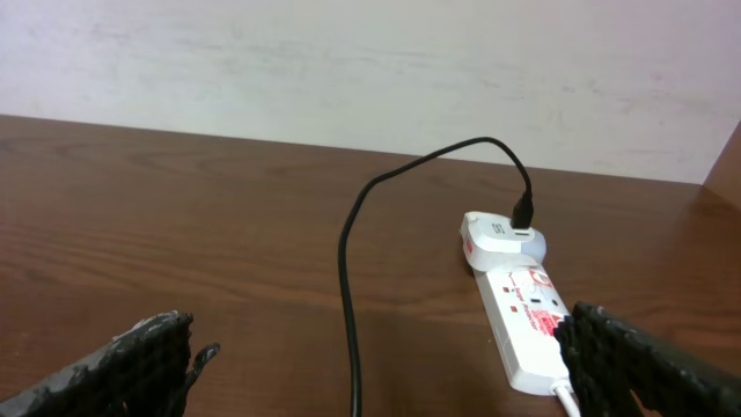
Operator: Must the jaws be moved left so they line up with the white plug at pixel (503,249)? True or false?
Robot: false
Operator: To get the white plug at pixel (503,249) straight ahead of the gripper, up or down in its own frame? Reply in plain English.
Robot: It's down.
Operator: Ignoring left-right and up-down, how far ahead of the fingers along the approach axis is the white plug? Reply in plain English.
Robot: Approximately 0.221 metres.
